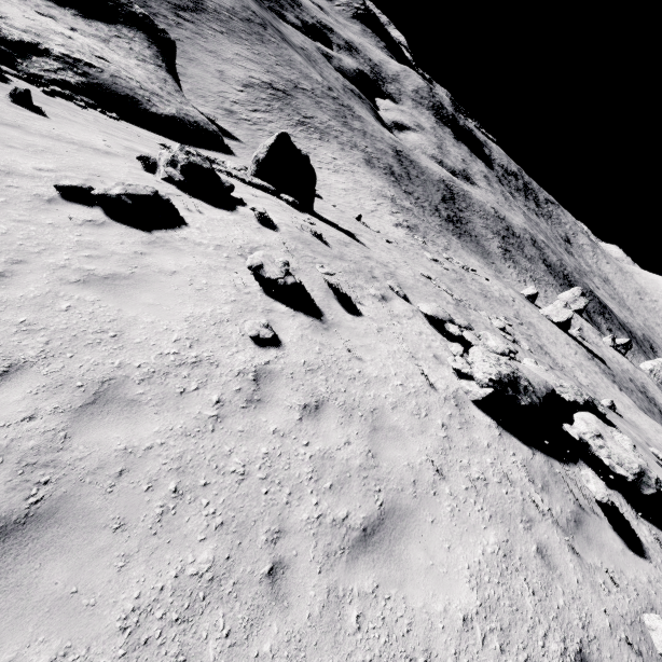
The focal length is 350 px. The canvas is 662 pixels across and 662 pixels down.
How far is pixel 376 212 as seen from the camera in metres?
35.7

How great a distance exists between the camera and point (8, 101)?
10.4 metres

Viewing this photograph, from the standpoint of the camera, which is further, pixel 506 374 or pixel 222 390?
pixel 506 374

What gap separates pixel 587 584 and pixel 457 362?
13.7ft

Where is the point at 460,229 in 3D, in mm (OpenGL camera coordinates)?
(26118, 20497, -69502)

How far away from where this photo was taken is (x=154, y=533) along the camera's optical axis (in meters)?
3.78

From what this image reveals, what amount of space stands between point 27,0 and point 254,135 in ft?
61.8

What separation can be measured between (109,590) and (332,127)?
213ft

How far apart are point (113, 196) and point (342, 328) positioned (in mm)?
5801

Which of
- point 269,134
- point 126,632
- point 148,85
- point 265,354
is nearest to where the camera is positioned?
point 126,632

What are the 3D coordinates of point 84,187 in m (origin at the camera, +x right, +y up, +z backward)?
(-5.47, 3.20, -7.58)

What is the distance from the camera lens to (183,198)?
9412 mm

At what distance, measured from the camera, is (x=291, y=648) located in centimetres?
367

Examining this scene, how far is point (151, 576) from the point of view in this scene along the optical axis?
3545mm

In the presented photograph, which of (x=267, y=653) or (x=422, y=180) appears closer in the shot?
(x=267, y=653)

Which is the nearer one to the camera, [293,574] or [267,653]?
[267,653]

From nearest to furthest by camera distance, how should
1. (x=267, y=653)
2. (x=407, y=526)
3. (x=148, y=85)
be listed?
(x=267, y=653)
(x=407, y=526)
(x=148, y=85)

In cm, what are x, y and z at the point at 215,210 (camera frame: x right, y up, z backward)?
(-324, 337, -960)

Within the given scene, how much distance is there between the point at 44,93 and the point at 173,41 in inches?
935

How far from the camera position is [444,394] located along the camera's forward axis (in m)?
7.27

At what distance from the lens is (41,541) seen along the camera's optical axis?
335 cm

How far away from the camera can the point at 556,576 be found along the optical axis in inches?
207

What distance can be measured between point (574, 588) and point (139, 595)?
19.5ft
